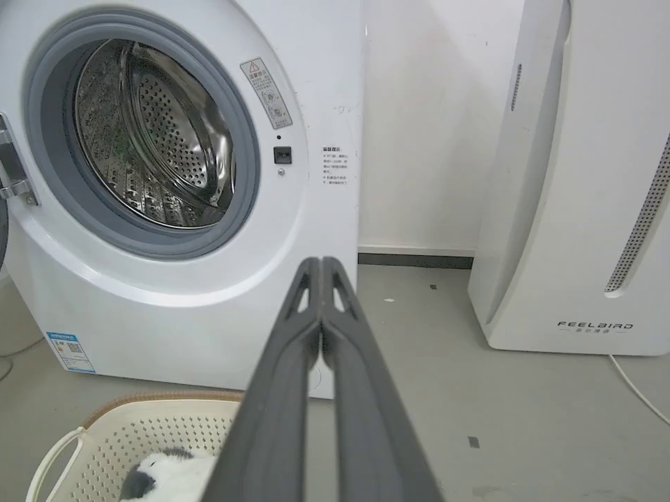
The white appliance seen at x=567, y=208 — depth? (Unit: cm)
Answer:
57.1cm.
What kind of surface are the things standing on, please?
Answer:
A smooth grey floor.
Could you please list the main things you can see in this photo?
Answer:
I can see an open front-loading washing machine, a white appliance, a laundry-style basket with something fluffy in it, and dark gripper fingers.
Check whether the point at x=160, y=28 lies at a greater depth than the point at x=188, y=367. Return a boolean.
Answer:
false
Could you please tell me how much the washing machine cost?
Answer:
I'm sorry, but I can't tell the washing machine's price from this photo.
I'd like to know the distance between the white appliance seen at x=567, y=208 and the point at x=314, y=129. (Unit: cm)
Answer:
Roughly 44.5cm.
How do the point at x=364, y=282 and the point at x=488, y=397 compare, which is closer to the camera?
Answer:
The point at x=488, y=397 sits closer.
